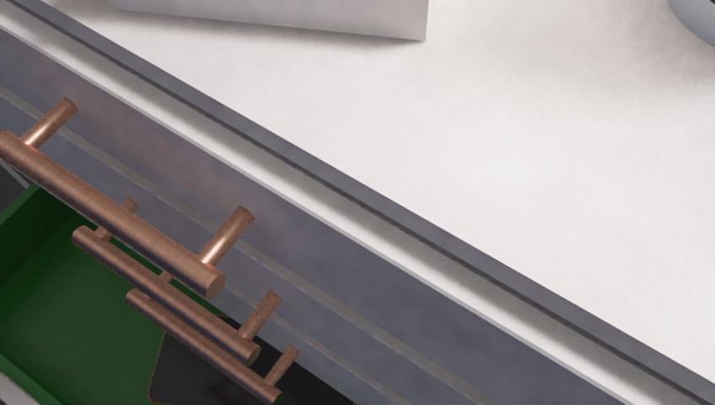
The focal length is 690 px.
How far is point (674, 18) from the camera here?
0.794 feet

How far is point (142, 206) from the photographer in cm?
36.1

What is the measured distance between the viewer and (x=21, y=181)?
734 millimetres

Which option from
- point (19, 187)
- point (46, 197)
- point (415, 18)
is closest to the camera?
point (415, 18)

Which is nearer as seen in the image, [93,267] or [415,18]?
[415,18]

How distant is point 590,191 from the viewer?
209 millimetres

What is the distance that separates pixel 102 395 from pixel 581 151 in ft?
1.419

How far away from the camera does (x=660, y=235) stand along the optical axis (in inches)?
7.89

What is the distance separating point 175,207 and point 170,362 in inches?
9.32

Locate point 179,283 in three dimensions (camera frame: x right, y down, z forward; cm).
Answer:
(-14.6, 6.7, 56.2)

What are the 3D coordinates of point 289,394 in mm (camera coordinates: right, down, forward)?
(-50, 142, 507)

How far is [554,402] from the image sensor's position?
22.4 centimetres

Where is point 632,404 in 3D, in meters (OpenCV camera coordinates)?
(0.077, 0.056, 0.191)

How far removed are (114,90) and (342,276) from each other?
0.108m

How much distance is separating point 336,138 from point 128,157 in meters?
0.126

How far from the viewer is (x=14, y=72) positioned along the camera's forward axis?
30.9 centimetres

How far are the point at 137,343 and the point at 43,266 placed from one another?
0.369ft

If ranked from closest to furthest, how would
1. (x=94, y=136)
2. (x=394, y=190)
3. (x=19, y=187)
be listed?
(x=394, y=190) → (x=94, y=136) → (x=19, y=187)

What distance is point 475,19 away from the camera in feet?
0.802

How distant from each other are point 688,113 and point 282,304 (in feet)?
0.672

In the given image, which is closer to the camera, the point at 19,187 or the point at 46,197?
the point at 46,197

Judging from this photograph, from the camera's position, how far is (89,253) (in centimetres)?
35.0

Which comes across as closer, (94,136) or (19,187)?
(94,136)
